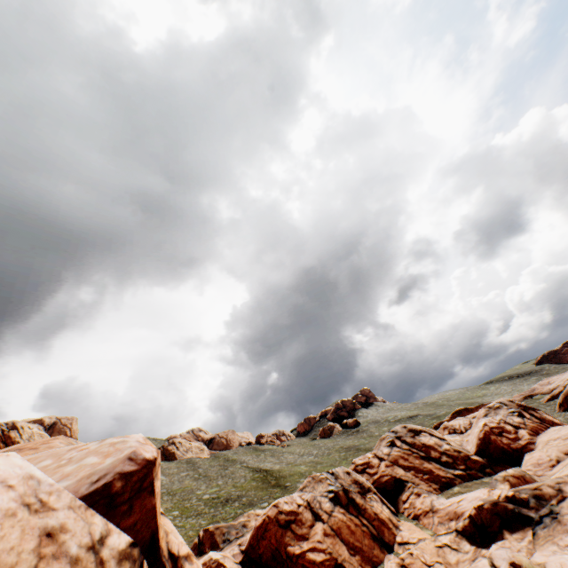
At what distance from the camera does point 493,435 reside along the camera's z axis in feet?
120

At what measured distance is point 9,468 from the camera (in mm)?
6562

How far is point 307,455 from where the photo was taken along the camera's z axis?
219 ft

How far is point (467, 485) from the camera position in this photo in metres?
32.1

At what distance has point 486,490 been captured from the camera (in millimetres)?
25031

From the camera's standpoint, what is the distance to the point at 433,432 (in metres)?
42.8

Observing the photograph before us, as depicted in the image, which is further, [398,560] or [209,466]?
[209,466]

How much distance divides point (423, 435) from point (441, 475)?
6349mm

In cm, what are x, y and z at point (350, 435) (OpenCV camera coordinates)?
(1750, 4006, 7519)

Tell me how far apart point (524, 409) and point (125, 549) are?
51.4m

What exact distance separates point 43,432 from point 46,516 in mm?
101428

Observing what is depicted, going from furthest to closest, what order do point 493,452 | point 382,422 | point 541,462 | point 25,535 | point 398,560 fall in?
point 382,422, point 493,452, point 541,462, point 398,560, point 25,535

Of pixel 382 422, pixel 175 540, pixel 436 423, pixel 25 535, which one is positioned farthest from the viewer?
pixel 382 422

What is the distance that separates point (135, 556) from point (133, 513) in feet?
12.6

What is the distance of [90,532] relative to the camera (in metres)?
6.73

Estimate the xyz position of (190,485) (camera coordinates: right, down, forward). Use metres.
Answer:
(-18.44, 39.77, 55.94)

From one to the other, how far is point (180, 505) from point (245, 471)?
14847 millimetres

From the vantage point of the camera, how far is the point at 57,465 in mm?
11297

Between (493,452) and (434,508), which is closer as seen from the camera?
(434,508)

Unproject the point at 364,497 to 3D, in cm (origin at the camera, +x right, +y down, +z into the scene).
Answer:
(804, 2136, 2842)

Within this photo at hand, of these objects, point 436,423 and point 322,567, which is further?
point 436,423

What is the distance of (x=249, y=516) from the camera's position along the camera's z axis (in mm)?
35438

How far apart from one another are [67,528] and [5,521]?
4.32 ft
